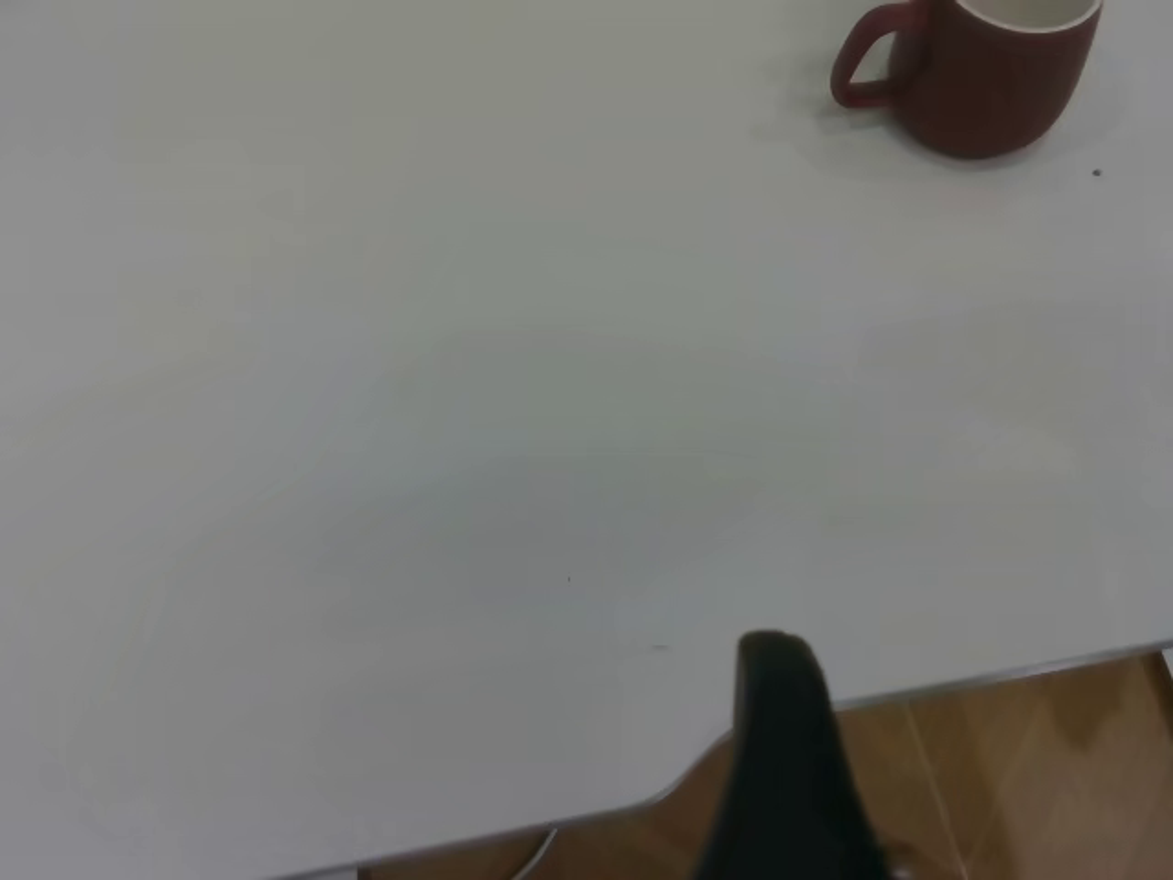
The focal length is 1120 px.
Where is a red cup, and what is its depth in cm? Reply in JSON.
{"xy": [983, 72], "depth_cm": 54.1}
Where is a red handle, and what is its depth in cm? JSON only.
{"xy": [866, 96], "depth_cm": 59.6}
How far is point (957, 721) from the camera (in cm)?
141.7
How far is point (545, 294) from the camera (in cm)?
55.7
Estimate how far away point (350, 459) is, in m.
0.52
